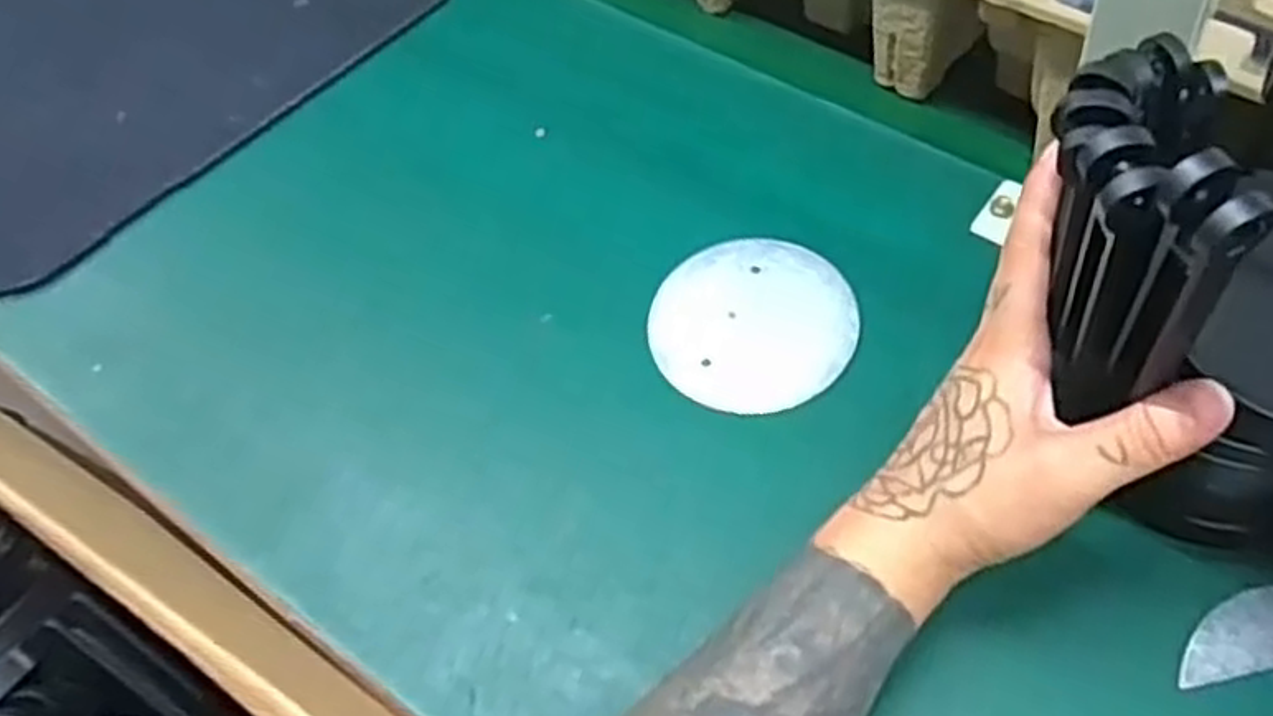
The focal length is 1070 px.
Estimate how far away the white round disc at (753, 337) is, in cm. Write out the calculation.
Edges: (645, 328), (861, 328)
Real size ≈ 9.8 cm
Size in pixels = 861 - 645 = 216 px
Distance = focal length × real size / size in pixels = 1070 × 9.8 / 216 = 48.5 cm
